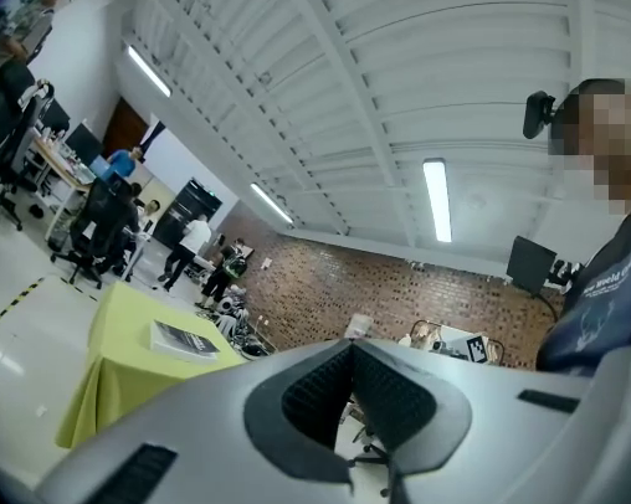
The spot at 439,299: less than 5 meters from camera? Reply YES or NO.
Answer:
YES
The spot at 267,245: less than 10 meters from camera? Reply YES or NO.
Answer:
YES
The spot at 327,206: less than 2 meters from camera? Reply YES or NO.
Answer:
NO
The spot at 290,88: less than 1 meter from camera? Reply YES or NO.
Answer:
NO
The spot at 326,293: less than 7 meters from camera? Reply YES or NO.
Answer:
YES
